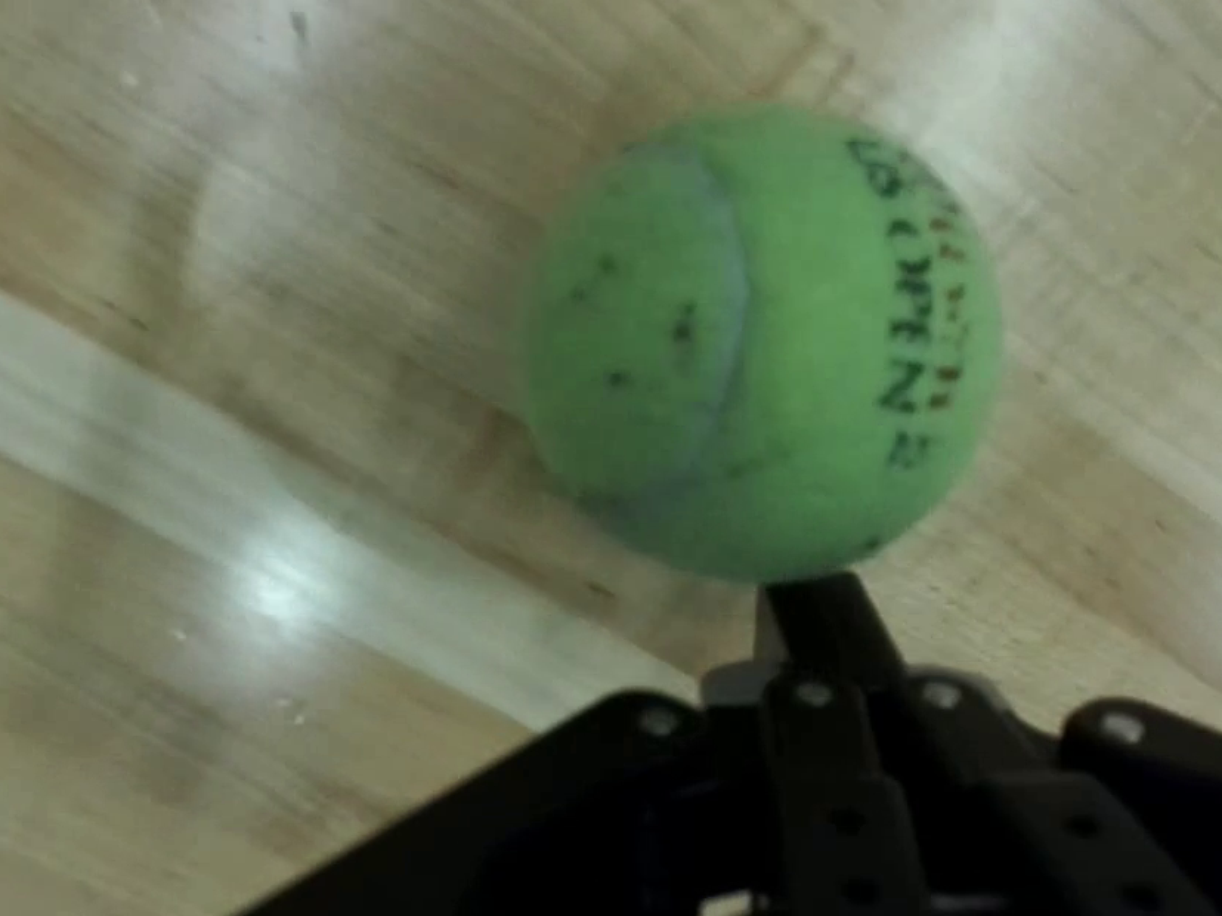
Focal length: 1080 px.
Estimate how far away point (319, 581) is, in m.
0.20
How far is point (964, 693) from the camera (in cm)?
12.6
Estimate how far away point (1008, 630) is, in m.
0.21
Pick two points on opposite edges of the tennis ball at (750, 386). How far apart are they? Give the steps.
True size: about 6.0 cm
Edge pixels: (705, 573), (816, 113)
Size in pixels = sqrt((816 - 705)^2 + (573 - 113)^2) = 473 px
